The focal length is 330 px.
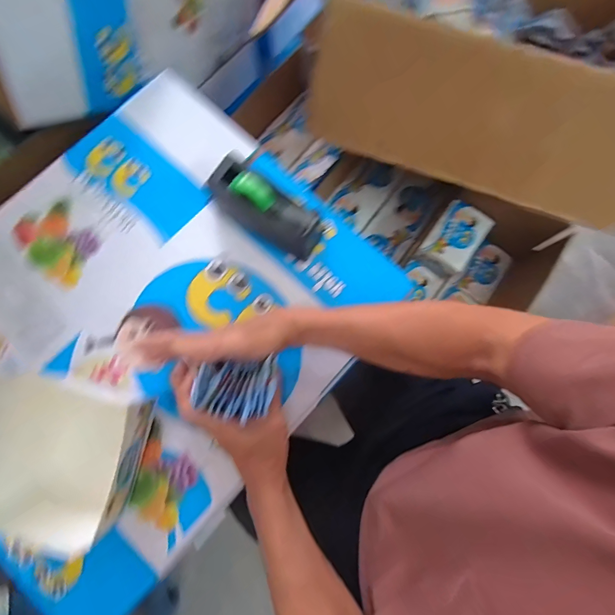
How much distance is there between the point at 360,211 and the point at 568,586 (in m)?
0.672

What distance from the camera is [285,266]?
1.514ft

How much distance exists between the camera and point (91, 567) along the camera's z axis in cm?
40.6

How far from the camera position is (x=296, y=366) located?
424mm

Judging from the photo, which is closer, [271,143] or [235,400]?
[235,400]

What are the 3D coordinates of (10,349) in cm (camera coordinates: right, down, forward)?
(-38.0, 5.3, 42.4)

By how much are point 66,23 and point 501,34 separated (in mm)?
741

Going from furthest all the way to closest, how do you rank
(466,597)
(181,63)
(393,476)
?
(181,63), (393,476), (466,597)

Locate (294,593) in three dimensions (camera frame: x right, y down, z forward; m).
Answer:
(-0.012, 0.273, 0.318)

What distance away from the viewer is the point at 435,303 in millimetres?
340

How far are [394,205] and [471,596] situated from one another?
2.200ft

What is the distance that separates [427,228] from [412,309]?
1.473 feet

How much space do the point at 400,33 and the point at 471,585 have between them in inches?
20.18

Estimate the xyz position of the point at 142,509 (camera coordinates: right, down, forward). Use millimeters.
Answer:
(-197, 242, 397)

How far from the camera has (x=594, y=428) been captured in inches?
8.12

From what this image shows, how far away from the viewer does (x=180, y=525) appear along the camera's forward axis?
0.399 meters

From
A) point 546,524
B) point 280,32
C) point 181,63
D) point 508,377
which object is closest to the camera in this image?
point 546,524

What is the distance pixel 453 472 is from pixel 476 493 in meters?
0.039

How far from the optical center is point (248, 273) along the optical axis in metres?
0.460

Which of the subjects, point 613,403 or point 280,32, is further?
point 280,32

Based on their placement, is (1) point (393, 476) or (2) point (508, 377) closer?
(2) point (508, 377)

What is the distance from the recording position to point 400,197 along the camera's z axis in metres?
0.736

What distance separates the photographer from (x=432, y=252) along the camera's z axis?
729mm
